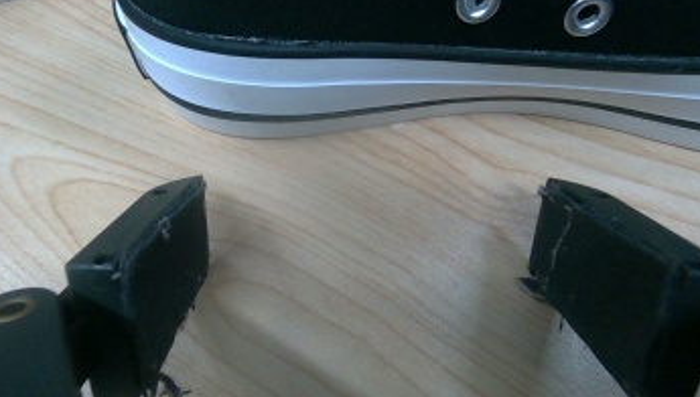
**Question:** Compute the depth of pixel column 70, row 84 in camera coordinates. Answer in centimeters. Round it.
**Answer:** 13cm

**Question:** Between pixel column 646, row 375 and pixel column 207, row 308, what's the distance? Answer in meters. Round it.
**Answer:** 0.08m

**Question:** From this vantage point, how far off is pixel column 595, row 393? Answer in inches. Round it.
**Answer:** 4in

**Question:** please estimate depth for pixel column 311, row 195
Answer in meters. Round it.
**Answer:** 0.11m

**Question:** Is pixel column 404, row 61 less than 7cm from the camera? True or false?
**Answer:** false

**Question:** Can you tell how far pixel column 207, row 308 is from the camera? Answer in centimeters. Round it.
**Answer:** 10cm

